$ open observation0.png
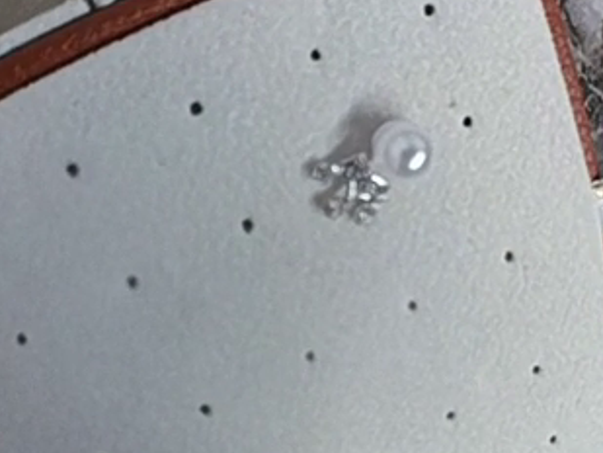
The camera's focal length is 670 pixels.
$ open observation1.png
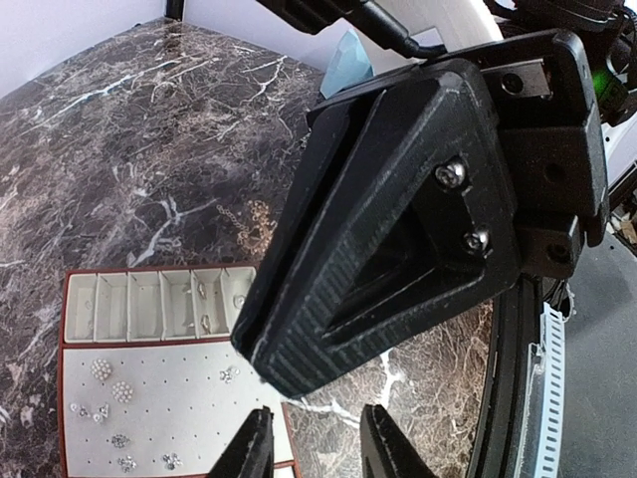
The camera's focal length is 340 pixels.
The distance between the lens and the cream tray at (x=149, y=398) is 19 cm.
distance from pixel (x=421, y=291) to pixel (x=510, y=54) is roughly 7 cm
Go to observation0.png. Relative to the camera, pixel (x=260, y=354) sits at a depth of 8 cm.
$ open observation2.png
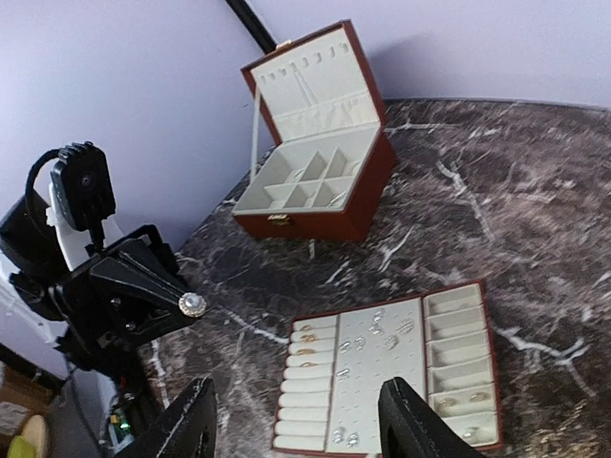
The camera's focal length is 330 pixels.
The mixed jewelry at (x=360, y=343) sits 30 cm from the camera.
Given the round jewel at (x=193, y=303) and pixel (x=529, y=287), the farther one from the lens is pixel (x=529, y=287).
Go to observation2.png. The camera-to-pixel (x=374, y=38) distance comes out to 56 cm.
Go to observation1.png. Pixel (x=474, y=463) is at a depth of 23 cm.
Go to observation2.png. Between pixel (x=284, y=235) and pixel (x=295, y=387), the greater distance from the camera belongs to pixel (x=284, y=235).
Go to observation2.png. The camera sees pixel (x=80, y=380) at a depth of 58 cm.
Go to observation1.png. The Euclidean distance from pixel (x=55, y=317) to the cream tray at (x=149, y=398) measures 11 cm.
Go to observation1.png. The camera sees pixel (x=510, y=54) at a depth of 7 cm.
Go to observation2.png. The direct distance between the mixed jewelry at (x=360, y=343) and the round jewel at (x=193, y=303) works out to 19 cm.
